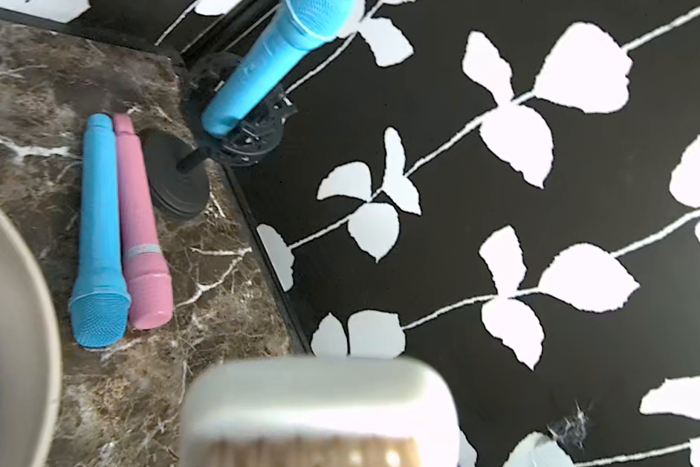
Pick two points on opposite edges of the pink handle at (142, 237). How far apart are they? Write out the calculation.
Actual span ≈ 23.2 cm
Edges: (127, 115), (153, 327)
Span in the image = √((153 - 127)² + (327 - 115)²) = 214 px
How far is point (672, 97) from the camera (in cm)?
56.9
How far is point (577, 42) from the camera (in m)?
0.608
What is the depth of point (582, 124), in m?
0.612
